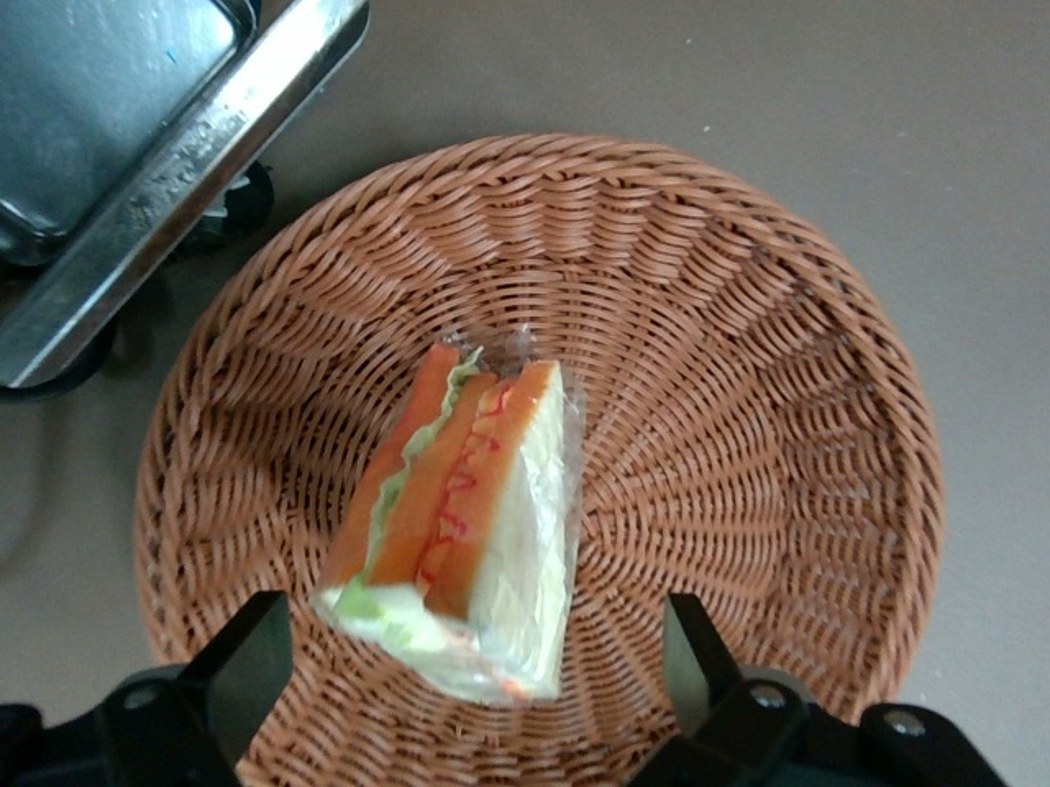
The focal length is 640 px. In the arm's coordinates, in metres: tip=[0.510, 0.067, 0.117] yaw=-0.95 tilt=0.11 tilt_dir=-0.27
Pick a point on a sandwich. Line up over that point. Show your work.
Sandwich: pixel (466, 517)
Going straight down, the gripper lands at: (482, 605)
Gap right in the picture ≈ -0.004 m
Gap up in the picture ≈ 0.022 m
Picture right, in the arm's axes = (cos(yaw), sin(yaw)) = (cos(-0.95), sin(-0.95)) = (0.582, -0.813)
Picture up, in the arm's axes = (-sin(yaw), cos(yaw)) = (0.813, 0.582)
Move = gap right × picture right + gap up × picture up = -0.004 × (0.582, -0.813) + 0.022 × (0.813, 0.582) = (0.016, 0.016) m
Target = tip + move = (0.510, 0.067) + (0.016, 0.016) = (0.526, 0.083) m
Length of the move = √(0.016² + 0.016²) = 0.023 m
Lined up before moving (within 0.02 m)? 0.023 ≥ 0.02, so no
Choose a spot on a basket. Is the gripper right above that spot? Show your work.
Basket: pixel (755, 410)
Going straight down, the gripper lands at: (482, 605)
Gap right in the picture ≈ 0.118 m
Gap up in the picture ≈ 0.037 m
Picture right, in the arm's axes = (cos(yaw), sin(yaw)) = (cos(-0.95), sin(-0.95)) = (0.582, -0.813)
Picture up, in the arm's axes = (-sin(yaw), cos(yaw)) = (0.813, 0.582)
Move = gap right × picture right + gap up × picture up = 0.118 × (0.582, -0.813) + 0.037 × (0.813, 0.582) = (0.099, -0.074) m
Target = tip + move = (0.510, 0.067) + (0.099, -0.074) = (0.609, -0.007) m
Length of the move = √(0.099² + (-0.074)²) = 0.124 m
Lined up (within 0.02 m)? 0.124 ≥ 0.02, so no
